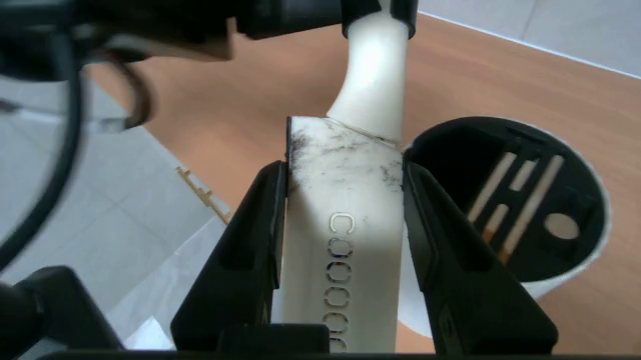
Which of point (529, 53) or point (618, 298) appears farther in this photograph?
point (529, 53)

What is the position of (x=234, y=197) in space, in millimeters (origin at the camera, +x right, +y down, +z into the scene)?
(-124, 29, 488)

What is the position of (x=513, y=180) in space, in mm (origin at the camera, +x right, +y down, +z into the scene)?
(140, 2, 231)

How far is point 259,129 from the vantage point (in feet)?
1.892

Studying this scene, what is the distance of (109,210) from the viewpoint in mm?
1004

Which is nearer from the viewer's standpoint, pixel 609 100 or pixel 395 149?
pixel 395 149

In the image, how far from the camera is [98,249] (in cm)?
104.5

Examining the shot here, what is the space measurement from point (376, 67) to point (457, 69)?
1.722 ft

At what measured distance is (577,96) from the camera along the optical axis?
1.679 ft

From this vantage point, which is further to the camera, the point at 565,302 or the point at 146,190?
the point at 146,190

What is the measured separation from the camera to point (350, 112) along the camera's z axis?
0.152 metres

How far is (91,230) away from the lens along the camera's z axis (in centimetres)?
99.5

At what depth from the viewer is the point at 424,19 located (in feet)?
2.310

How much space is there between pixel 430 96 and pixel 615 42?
0.279 meters

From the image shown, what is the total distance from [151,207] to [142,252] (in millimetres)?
197

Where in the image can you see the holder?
(586, 261)

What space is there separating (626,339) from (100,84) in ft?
3.270

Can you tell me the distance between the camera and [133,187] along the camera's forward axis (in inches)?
40.22
